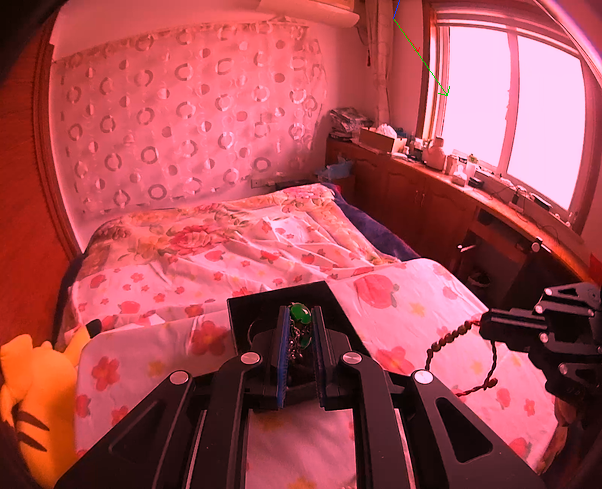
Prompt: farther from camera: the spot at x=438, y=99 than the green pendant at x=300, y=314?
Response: yes

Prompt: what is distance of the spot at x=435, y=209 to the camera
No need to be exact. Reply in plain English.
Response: Estimated at 4 ft.

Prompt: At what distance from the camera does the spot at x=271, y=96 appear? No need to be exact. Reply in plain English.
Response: It's 5 ft away.

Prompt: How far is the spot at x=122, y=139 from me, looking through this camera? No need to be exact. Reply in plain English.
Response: 4 ft or so.

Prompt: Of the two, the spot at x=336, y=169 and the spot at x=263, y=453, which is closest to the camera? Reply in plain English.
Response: That would be the spot at x=263, y=453.

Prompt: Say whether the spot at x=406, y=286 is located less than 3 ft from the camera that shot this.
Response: yes

